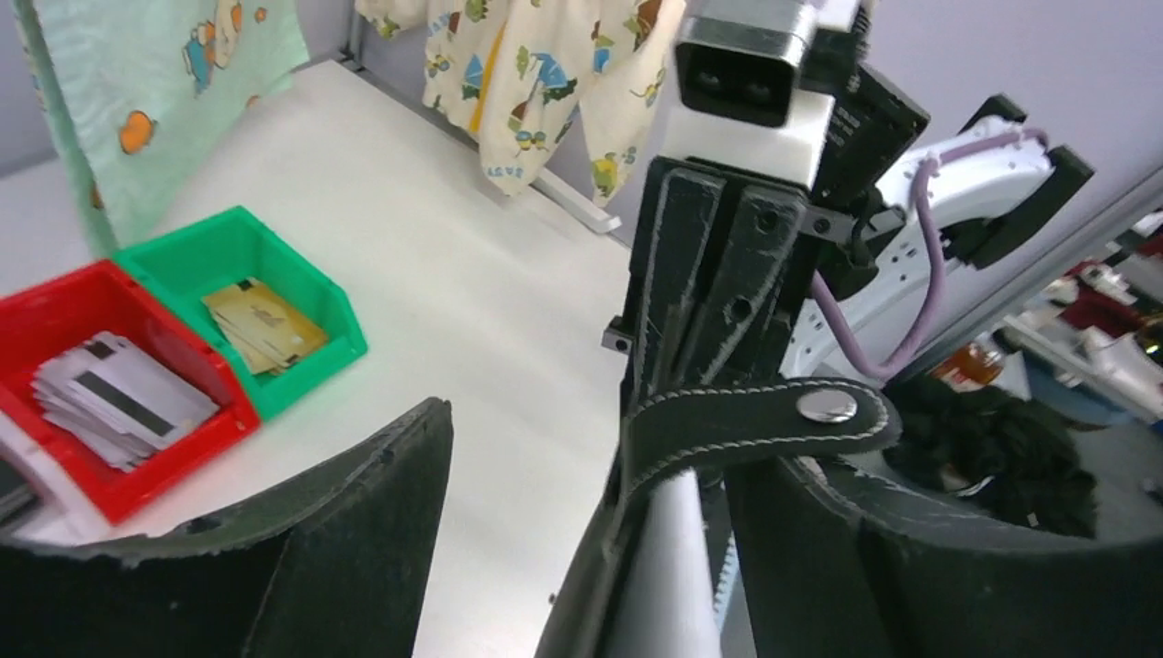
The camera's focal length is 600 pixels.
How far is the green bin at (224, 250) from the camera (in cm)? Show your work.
Actual size ≈ 18.1 cm
Edges: (185, 228), (325, 379)
Apparent size = √((325 − 185)² + (379 − 228)²) = 206 px
Depth = focal length × actual size / apparent size = 600 × 18.1 / 206 = 52.7 cm
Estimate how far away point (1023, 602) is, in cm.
4.8
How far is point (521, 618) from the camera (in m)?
0.512
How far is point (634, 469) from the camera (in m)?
0.138
